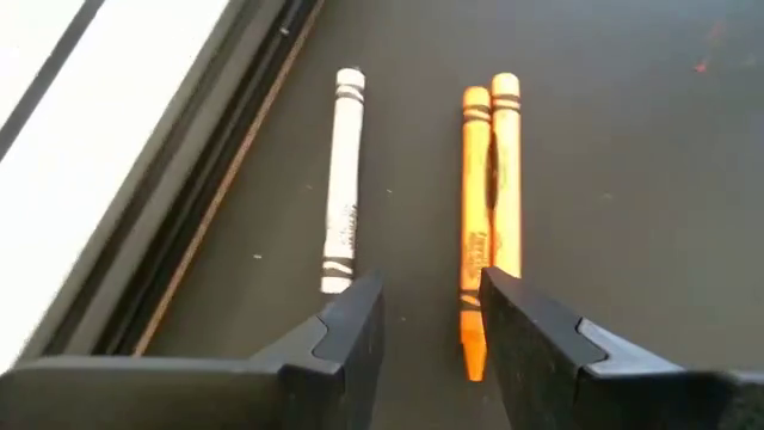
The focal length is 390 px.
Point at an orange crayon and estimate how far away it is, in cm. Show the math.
Location: (475, 129)
Opposite edges: (472, 380), (478, 87)
Size in pixels = √((478 − 472)² + (380 − 87)²) = 293 px
True size ≈ 9.2 cm
Depth = focal length × true size / size in pixels = 390 × 9.2 / 293 = 12.2 cm
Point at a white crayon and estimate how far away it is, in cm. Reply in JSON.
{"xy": [351, 81], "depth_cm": 13.4}
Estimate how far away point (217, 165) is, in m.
0.132
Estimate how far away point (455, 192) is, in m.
0.128
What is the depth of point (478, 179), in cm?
12.1
